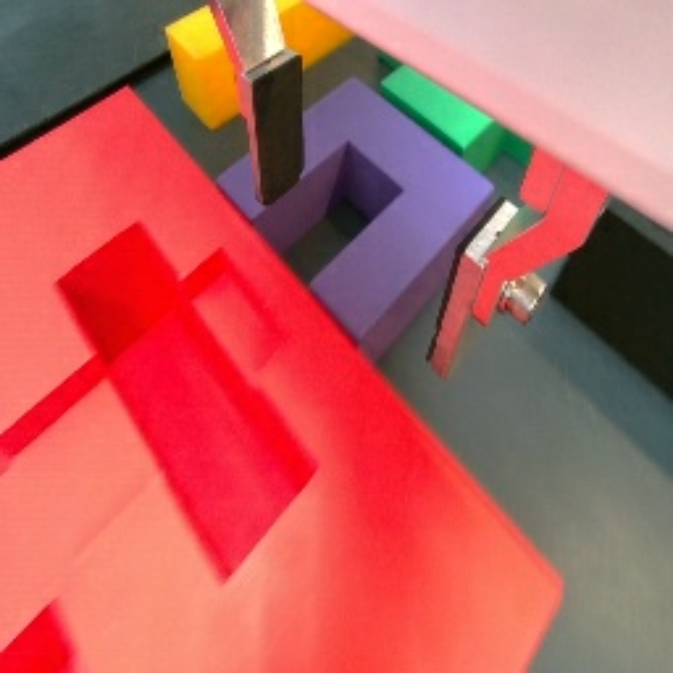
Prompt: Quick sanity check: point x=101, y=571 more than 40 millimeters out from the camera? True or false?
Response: True

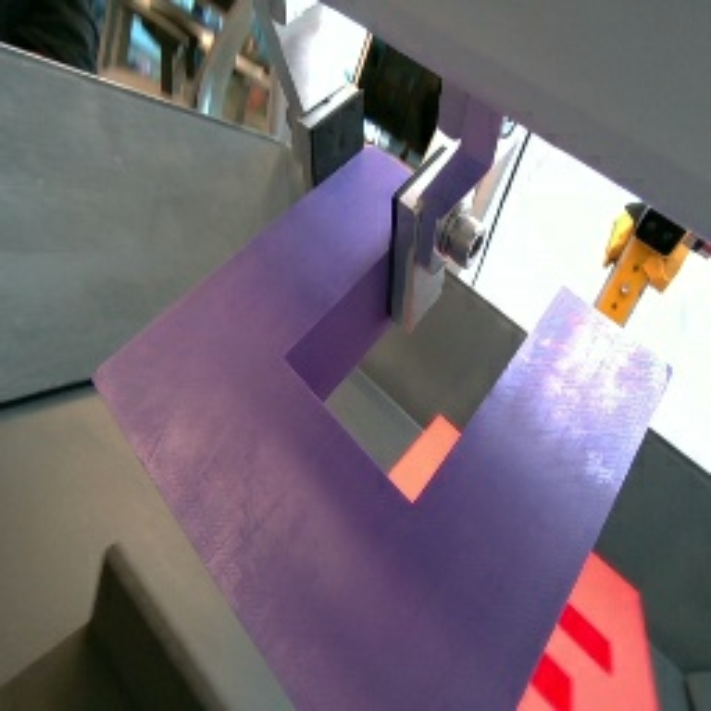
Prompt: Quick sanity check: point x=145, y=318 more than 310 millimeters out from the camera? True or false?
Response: True

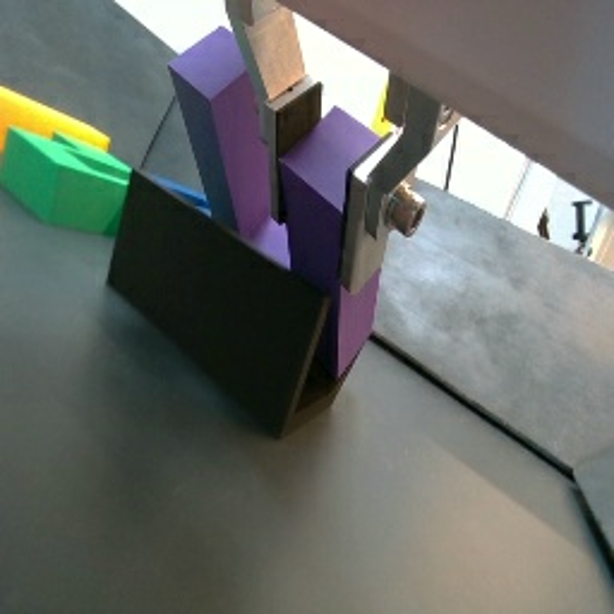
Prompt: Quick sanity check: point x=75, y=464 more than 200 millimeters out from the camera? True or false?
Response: False

